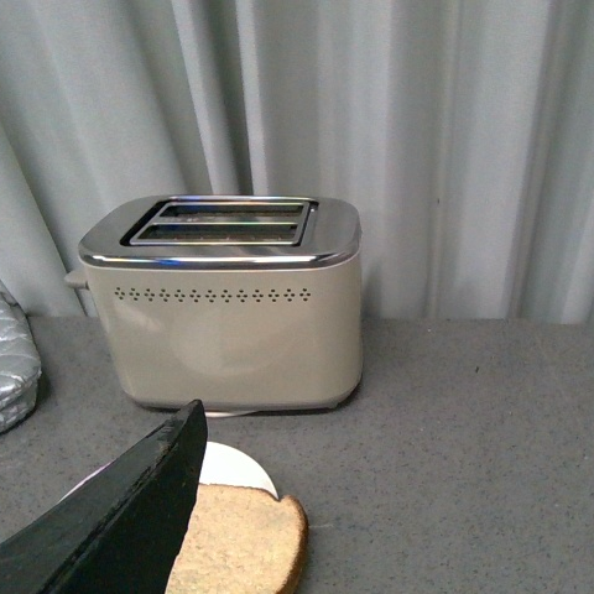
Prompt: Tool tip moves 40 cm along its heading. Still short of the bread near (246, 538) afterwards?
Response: no

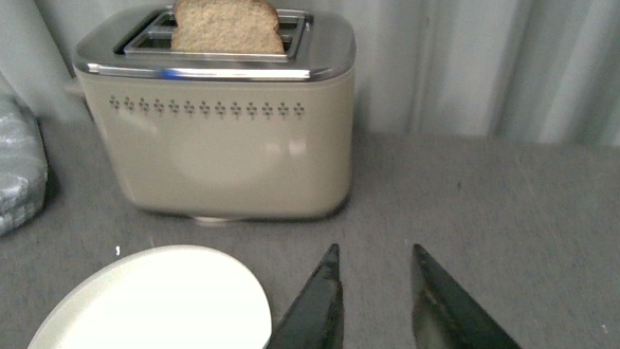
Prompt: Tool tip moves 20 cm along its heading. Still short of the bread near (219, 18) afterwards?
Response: yes

